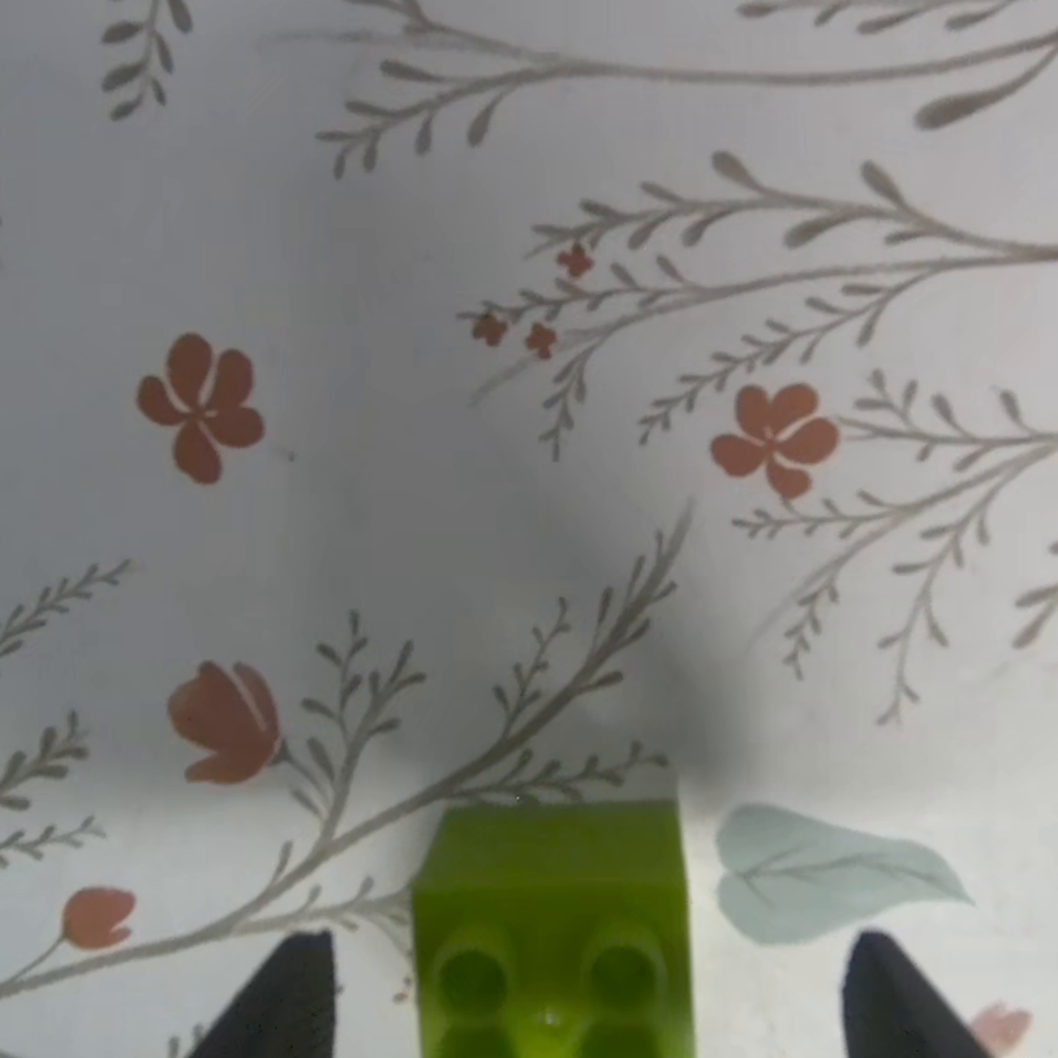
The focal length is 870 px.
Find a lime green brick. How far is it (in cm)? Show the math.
Location: (549, 891)
Edges: (417, 994), (689, 981)
Size in the image = sqrt((689 - 417)**2 + (994 - 981)**2) = 272 px
Physical size ~ 3.0 cm
Depth = focal length * physical size / size in the image = 870 * 3.0 / 272 = 9.6 cm
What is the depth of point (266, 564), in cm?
11.5
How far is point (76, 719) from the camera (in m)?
0.12
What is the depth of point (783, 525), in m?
0.11
